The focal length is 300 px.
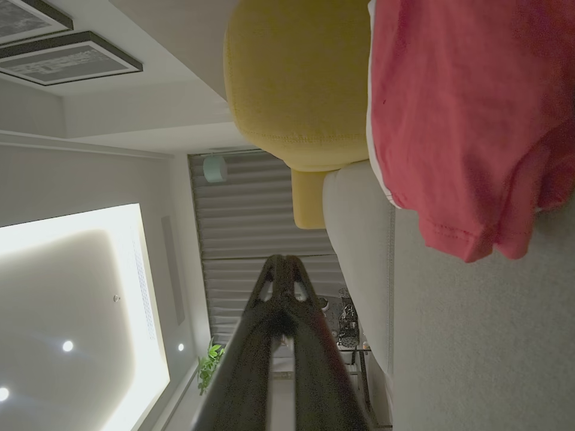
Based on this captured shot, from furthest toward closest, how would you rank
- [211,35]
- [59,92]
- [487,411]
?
[59,92] → [211,35] → [487,411]

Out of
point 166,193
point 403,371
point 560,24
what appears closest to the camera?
point 560,24

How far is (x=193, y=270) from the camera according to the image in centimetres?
403.0

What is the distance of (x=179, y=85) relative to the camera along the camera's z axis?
187.0cm

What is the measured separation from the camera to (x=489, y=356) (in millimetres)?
206

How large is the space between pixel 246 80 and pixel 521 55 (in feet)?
1.666

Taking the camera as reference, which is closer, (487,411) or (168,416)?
(487,411)

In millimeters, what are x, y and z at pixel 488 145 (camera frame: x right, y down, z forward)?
(92, -32, 138)

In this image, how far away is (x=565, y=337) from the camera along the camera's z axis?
0.147m

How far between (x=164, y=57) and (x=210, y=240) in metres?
2.781

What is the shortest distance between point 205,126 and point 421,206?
6.500ft

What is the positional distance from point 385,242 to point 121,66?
1601 mm

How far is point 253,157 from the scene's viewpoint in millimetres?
3843

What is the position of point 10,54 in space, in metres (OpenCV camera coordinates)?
(-1.206, -0.705, 1.259)

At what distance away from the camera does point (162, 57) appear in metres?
1.538

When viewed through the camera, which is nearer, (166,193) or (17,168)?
(17,168)

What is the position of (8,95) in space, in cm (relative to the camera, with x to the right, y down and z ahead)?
(-164.1, -71.0, 169.3)

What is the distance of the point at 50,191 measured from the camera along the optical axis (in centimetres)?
224.7

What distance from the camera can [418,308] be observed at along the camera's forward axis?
329mm

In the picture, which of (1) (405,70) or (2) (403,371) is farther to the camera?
(2) (403,371)

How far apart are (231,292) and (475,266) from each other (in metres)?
4.167

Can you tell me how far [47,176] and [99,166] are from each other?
570 millimetres

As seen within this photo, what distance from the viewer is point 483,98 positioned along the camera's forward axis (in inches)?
5.35
